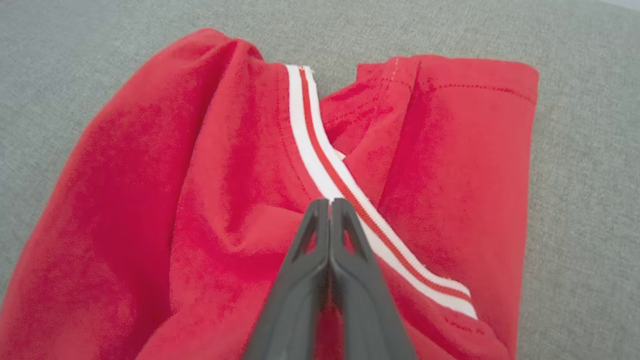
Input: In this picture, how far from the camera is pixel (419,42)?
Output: Estimated at 8.1 inches.
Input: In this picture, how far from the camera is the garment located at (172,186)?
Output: Estimated at 5.3 inches.
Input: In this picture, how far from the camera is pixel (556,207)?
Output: Estimated at 5.8 inches.
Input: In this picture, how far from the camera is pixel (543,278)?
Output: Estimated at 5.4 inches.
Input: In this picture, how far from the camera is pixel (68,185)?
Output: Estimated at 4.8 inches.
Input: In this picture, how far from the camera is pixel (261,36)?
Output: Estimated at 8.5 inches.
